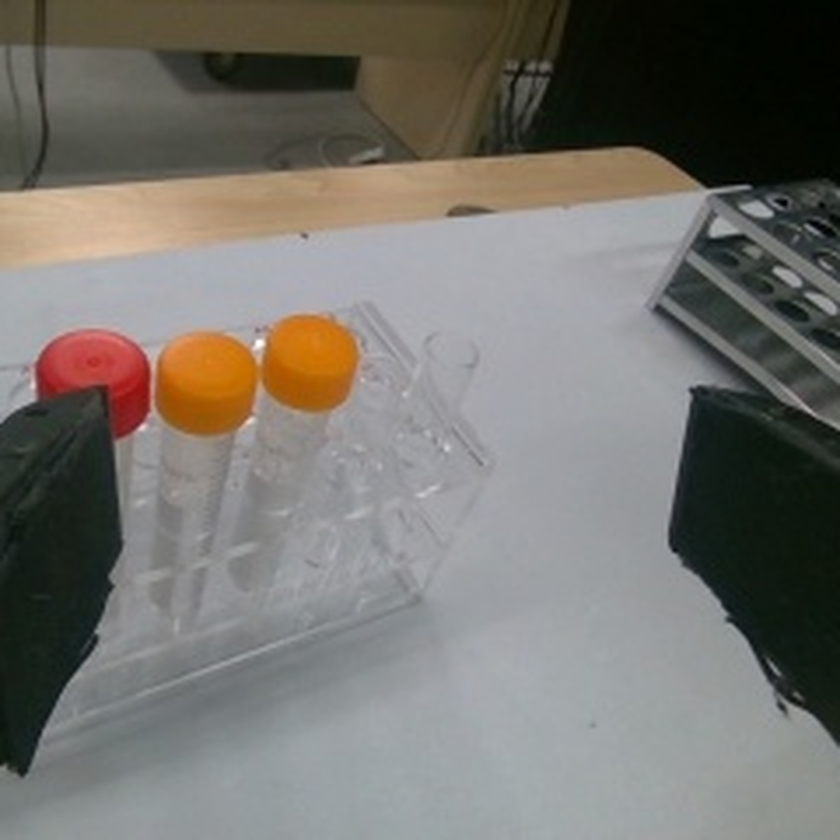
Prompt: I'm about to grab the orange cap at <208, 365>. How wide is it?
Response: Around 1.9 cm

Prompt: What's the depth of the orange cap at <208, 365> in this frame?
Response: Around 15.4 cm

